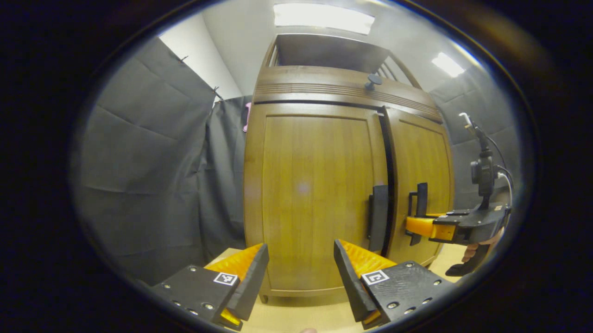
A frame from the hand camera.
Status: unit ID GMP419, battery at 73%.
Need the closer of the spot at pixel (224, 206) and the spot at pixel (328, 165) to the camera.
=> spot at pixel (328, 165)
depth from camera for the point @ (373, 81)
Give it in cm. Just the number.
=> 21.8
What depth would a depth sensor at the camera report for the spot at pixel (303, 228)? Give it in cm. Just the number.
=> 21.3
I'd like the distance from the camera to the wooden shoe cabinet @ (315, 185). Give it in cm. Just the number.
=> 22.2
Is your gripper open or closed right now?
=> My gripper is open.
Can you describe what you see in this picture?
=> A wooden cabinet with two doors and dark handles stands in front of my open gripper, with dark curtains to the left and another gripper at the right-hand door's handle.
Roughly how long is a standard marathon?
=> About 42 kilometres
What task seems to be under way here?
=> Opening a cabinet door
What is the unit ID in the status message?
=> The unit ID is GMP419.
